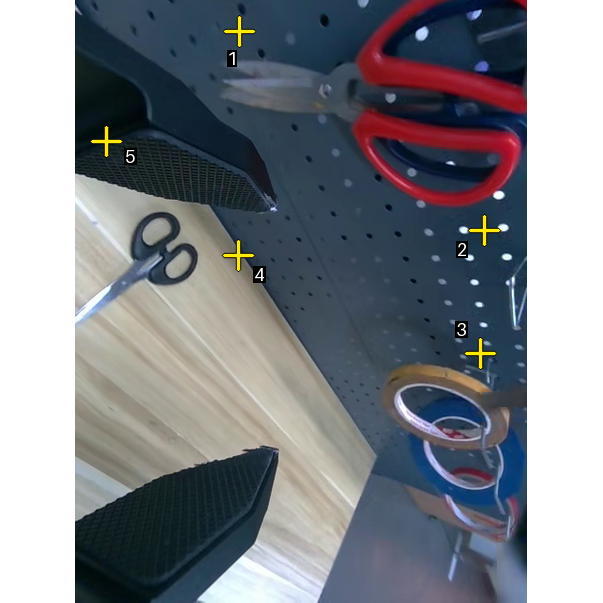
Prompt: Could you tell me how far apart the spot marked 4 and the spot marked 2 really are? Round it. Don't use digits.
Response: Ten inches.

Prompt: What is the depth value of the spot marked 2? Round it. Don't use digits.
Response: Nine inches.

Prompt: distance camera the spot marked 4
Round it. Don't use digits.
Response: Sixteen inches.

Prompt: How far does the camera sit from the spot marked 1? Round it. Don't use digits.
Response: Nine inches.

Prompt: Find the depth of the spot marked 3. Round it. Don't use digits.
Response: Thirteen inches.

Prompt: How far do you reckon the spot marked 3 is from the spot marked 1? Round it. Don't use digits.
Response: Twelve inches.

